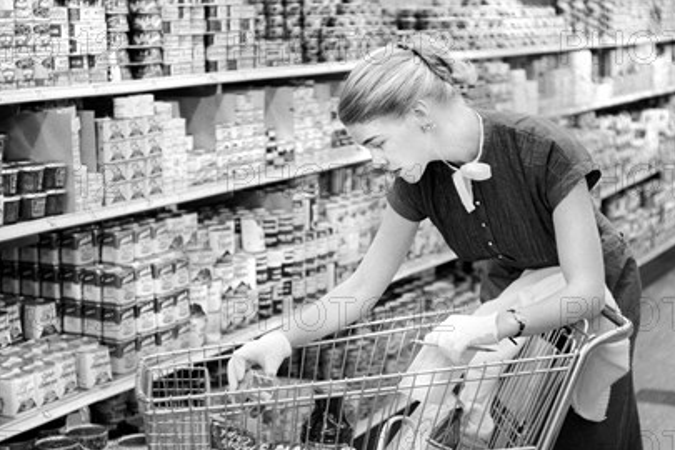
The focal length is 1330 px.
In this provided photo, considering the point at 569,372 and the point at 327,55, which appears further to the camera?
the point at 327,55

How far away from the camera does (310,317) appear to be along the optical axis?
279 cm

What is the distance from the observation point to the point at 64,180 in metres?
3.90

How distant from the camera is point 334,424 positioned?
274 cm

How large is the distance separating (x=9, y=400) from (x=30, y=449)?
257 millimetres

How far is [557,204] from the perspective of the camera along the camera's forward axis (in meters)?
2.74

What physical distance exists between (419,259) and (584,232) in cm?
325

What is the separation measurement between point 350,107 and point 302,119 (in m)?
2.50

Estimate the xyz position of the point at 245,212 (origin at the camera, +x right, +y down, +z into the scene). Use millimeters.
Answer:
(-338, -46, 4920)

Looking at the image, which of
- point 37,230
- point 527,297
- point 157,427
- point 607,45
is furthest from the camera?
point 607,45

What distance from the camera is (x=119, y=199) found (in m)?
4.13

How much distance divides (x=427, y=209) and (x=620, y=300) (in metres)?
0.55

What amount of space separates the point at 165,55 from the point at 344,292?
5.69ft

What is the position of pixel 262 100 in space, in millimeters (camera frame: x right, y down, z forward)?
(-276, -457, 4902)

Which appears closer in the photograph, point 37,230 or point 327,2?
point 37,230

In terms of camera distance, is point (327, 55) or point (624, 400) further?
point (327, 55)

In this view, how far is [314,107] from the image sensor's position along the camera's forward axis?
5184 millimetres

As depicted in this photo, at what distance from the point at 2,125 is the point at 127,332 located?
73 cm

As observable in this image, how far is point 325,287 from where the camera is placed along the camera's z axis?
205 inches

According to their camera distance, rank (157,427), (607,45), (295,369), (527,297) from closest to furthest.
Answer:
1. (157,427)
2. (527,297)
3. (295,369)
4. (607,45)

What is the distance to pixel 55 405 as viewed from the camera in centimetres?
383

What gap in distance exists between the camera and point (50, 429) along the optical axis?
4.27 meters

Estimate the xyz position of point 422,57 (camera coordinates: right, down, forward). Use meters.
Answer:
(0.17, -0.34, 2.72)
